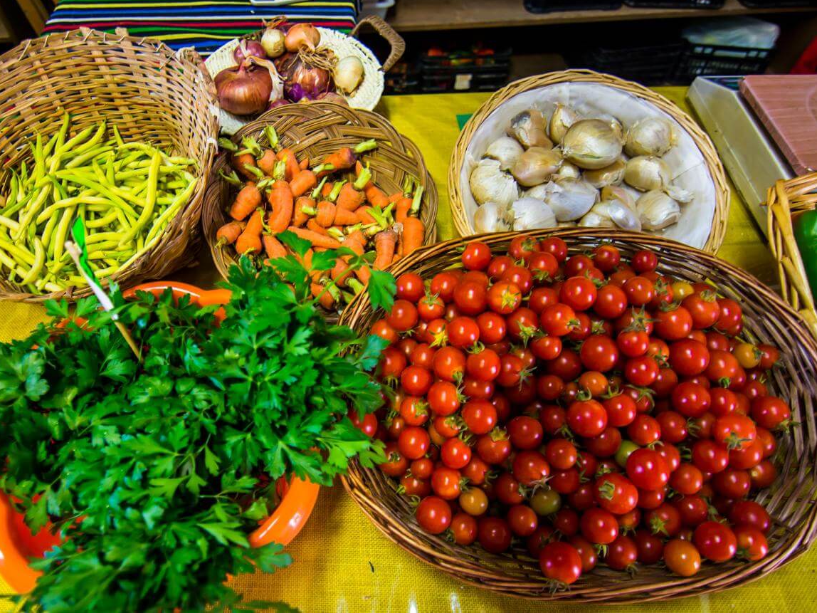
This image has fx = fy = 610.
> Which is closer to where the photo was taken from, the wicker basket at (6, 129) or the orange plastic bowl? Tell me briefly.
The orange plastic bowl is in front.
> Find the true width of the white paper. Tell me briefly.
10.5 inches
